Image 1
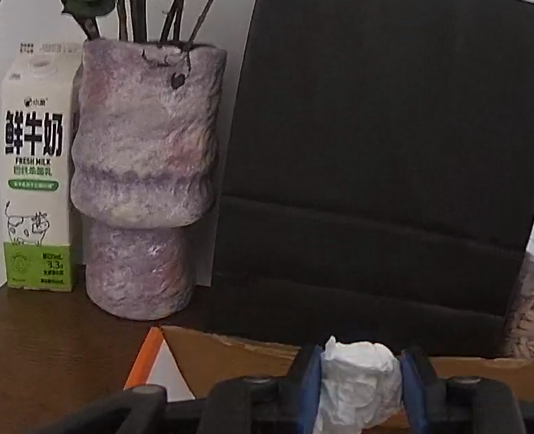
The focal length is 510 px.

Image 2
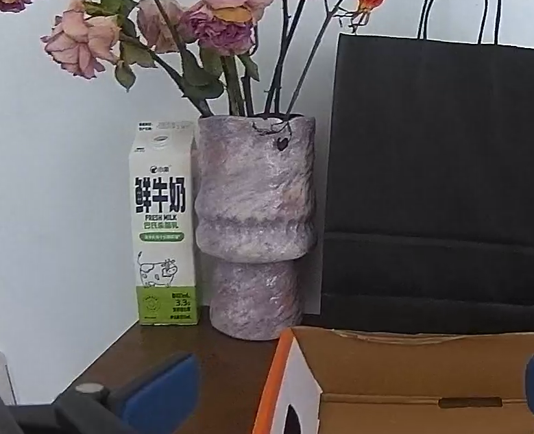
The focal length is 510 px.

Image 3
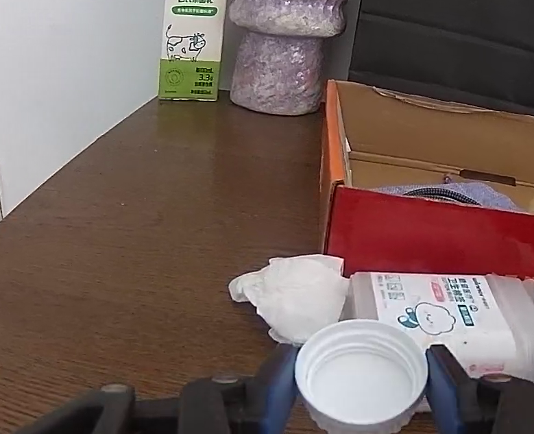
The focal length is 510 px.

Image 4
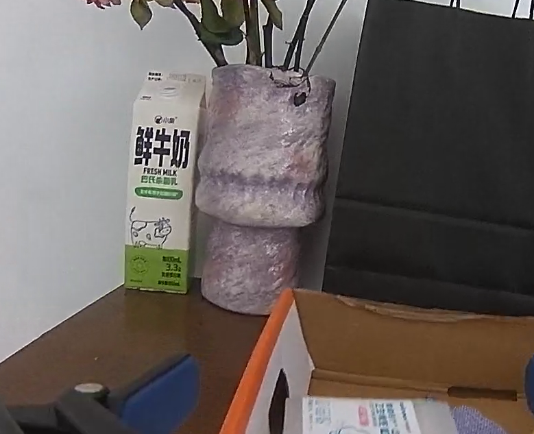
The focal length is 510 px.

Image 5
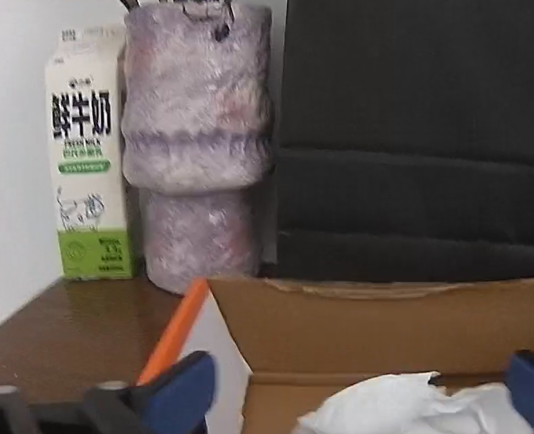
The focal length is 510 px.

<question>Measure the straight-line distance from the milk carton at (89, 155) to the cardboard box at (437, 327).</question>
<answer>about 33.3 cm</answer>
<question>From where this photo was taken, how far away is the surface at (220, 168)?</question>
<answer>about 40.0 cm</answer>
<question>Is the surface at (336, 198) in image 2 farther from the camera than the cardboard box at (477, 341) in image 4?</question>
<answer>yes</answer>
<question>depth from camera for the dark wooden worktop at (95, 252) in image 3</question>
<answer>about 30.7 cm</answer>
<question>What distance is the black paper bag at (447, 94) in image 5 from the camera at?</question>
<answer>about 35.3 cm</answer>
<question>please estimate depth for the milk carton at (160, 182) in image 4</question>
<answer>about 53.6 cm</answer>
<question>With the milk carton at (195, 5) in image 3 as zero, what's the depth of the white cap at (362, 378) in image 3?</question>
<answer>about -42.2 cm</answer>
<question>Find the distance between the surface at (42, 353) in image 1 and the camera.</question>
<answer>about 39.1 cm</answer>
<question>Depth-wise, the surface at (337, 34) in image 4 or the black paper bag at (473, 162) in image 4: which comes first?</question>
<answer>the black paper bag at (473, 162) in image 4</answer>
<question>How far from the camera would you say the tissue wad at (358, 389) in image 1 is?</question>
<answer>about 12.6 cm</answer>
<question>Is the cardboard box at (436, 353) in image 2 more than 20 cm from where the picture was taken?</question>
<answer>yes</answer>
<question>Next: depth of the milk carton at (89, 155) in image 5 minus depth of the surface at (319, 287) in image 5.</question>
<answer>about 15.6 cm</answer>
